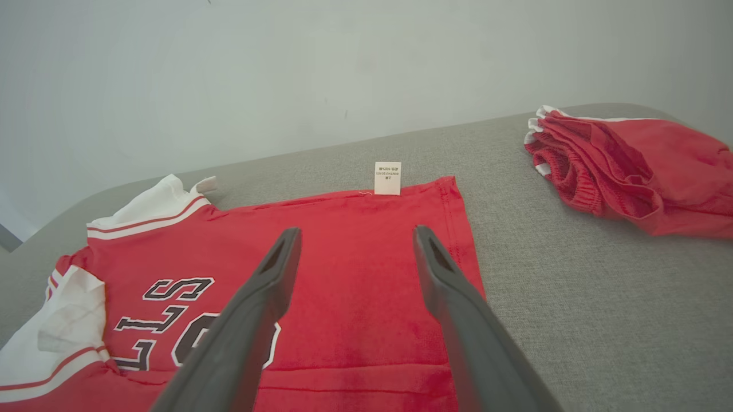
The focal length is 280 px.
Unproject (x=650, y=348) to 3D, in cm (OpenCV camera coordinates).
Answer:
(16.0, 6.8, 14.8)

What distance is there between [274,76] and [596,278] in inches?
23.32

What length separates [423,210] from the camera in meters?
0.257

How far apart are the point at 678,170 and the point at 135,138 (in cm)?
91.8

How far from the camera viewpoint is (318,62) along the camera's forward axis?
20.54 inches

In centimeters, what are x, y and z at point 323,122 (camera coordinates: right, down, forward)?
(-9.0, -22.1, 59.4)

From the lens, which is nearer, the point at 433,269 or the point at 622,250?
the point at 433,269

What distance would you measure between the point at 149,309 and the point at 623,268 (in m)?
0.373

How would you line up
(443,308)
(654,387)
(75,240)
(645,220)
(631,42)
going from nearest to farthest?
1. (443,308)
2. (654,387)
3. (645,220)
4. (75,240)
5. (631,42)

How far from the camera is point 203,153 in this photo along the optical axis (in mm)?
663

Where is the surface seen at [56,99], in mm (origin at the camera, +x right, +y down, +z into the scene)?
(-708, -292, 605)

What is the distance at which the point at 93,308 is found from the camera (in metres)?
0.240

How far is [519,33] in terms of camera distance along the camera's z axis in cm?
46.6

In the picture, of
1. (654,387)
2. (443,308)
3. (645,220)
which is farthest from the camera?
(645,220)

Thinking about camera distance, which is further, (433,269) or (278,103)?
(278,103)

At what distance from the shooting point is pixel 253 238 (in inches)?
10.94

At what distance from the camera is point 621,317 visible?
0.163 meters

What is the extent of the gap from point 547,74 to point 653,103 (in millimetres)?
224

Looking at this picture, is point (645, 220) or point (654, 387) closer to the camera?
point (654, 387)

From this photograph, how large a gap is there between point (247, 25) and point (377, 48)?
235 millimetres

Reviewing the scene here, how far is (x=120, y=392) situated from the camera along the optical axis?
0.607ft

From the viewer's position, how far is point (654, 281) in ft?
0.566

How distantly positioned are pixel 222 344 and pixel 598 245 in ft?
0.801
